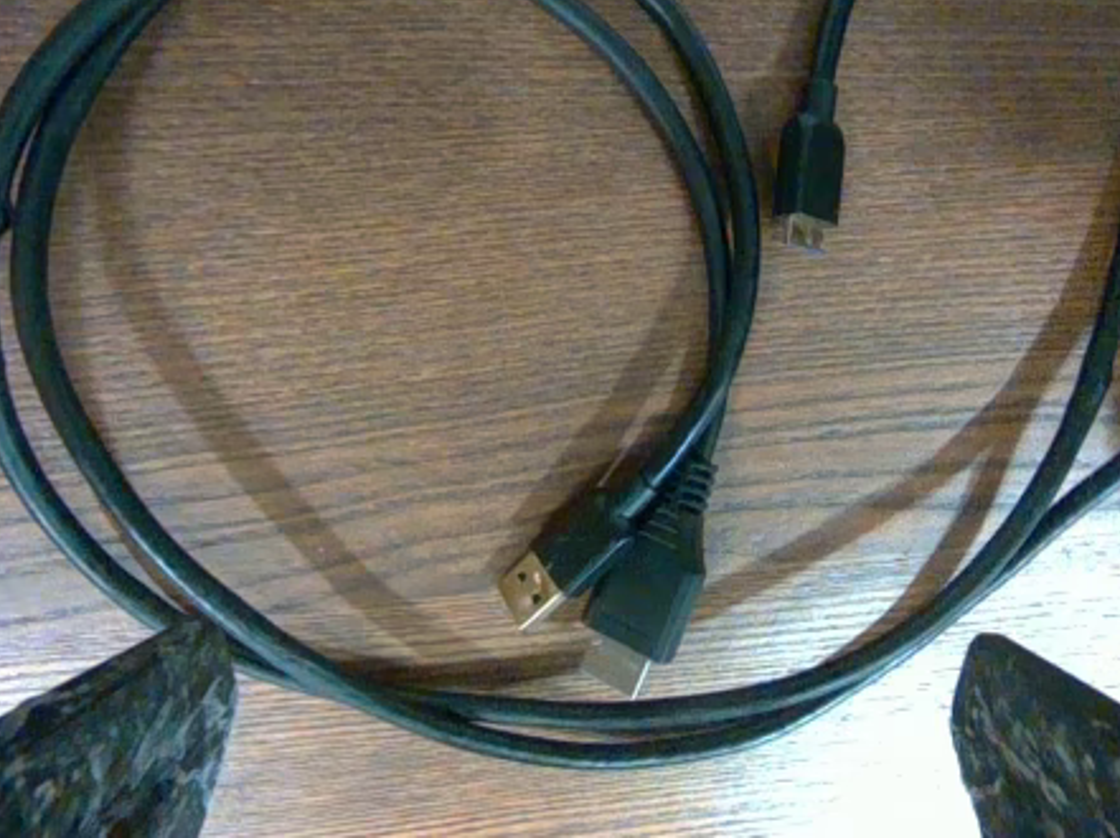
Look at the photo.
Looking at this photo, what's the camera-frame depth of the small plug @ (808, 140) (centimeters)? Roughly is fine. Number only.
17
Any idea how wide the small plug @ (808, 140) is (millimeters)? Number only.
14
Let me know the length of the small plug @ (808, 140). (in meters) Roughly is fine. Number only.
0.03
